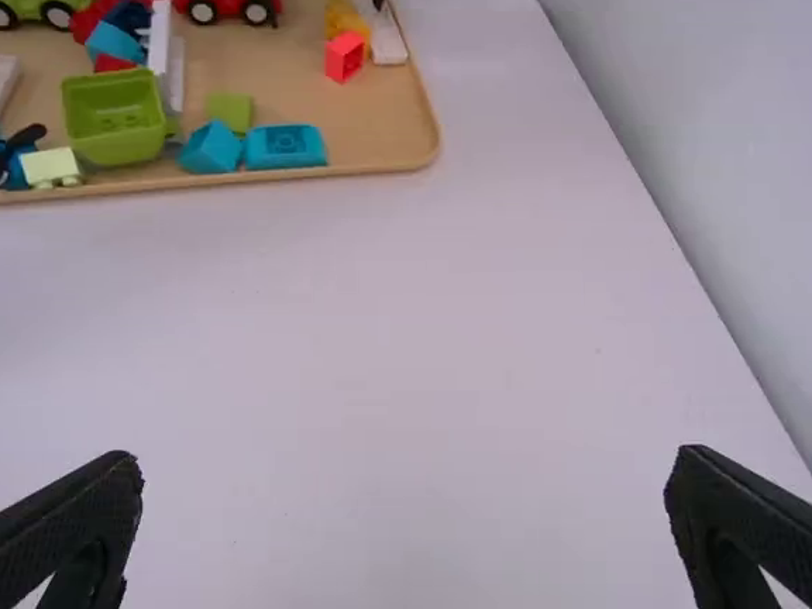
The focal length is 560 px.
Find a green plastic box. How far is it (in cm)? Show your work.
Position in the image: (116, 126)
Endpoints: (67, 126), (162, 112)
Size in pixels = sqrt((162 - 67)^2 + (126 - 112)^2) = 96 px
True size: about 6.6 cm
Distance from the camera = focal length * true size / size in pixels = 560 * 6.6 / 96 = 38.5 cm
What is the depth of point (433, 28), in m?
0.57
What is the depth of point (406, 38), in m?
0.55
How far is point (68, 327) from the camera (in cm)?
34.8
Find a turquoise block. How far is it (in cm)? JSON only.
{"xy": [107, 38], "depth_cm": 44.4}
